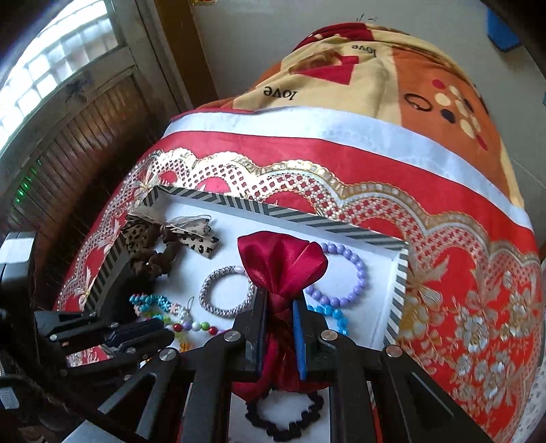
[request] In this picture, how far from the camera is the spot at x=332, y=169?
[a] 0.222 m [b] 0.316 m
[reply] a
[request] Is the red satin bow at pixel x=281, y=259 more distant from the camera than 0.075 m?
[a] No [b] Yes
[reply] b
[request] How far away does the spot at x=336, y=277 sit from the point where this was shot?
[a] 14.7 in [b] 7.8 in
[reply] b
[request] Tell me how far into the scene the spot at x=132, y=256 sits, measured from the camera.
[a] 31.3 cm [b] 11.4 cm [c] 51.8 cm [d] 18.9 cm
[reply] d
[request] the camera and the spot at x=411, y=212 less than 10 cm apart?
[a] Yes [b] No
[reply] b
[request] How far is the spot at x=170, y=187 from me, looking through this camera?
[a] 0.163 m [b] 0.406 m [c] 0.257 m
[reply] c
